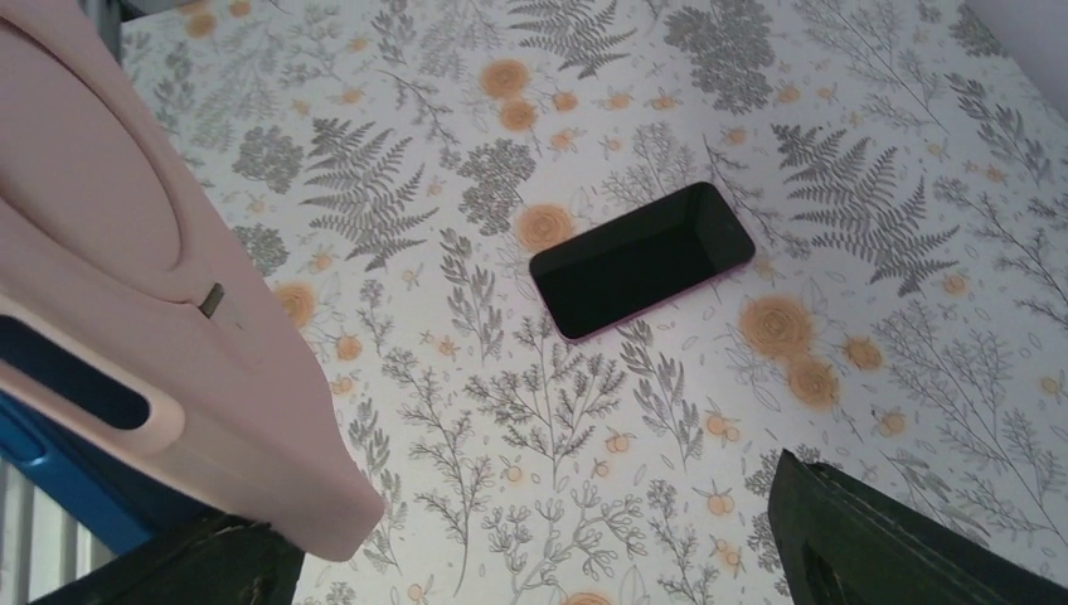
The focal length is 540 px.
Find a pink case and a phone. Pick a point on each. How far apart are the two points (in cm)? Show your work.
Pink case: pixel (72, 110), depth ≈ 9.3 cm
Phone: pixel (676, 242), depth ≈ 37.3 cm
Offset in the image plane ≈ 17.8 cm
Depth offset = 37.3 − 9.3 = 28.0 cm
Distance = √(offset in the image plane² + depth offset²) = √(17.8² + 28.0²) = 33.2 cm
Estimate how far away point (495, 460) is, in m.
0.343
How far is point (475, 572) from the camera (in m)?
0.321
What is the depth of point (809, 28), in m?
0.440
